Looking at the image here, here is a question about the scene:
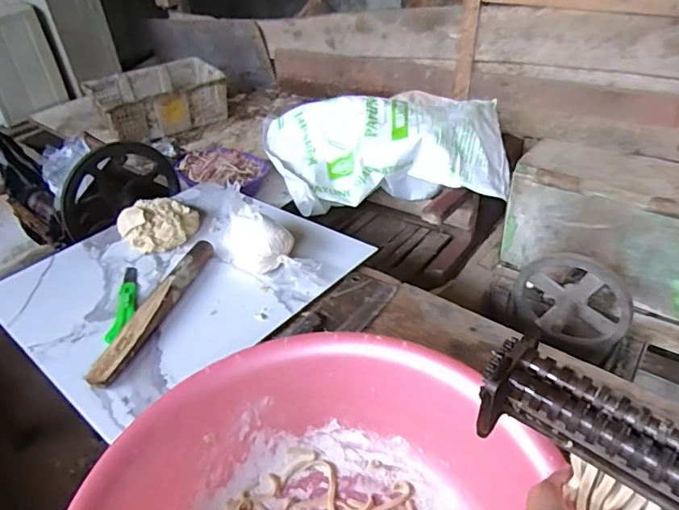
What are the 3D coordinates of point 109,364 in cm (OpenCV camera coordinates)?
(-30.3, 14.4, 66.9)

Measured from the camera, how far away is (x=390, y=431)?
560 millimetres

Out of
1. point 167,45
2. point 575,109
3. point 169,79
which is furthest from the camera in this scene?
point 167,45

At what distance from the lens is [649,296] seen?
3.040 feet

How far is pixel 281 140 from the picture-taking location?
153.6 centimetres

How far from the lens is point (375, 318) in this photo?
755mm

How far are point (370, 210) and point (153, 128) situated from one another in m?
0.848

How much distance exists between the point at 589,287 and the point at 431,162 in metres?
0.565

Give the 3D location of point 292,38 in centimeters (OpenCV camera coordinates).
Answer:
(-19.4, -89.1, 209.5)

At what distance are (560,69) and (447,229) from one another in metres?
0.610

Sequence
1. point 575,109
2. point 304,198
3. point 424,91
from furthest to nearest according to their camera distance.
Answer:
point 424,91, point 575,109, point 304,198

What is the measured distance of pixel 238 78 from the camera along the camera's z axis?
2353mm

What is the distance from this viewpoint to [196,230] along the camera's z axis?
37.93 inches

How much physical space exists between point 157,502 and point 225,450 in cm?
8.3

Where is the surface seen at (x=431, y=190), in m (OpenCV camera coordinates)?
(0.246, -0.172, 1.368)

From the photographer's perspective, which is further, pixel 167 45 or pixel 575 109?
pixel 167 45

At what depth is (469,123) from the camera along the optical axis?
4.536 feet

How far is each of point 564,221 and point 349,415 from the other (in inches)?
24.06

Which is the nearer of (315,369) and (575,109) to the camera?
(315,369)

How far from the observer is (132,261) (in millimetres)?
908

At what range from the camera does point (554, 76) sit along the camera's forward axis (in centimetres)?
159.2

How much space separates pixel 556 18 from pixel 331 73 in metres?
0.852

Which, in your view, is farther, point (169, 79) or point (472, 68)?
point (169, 79)
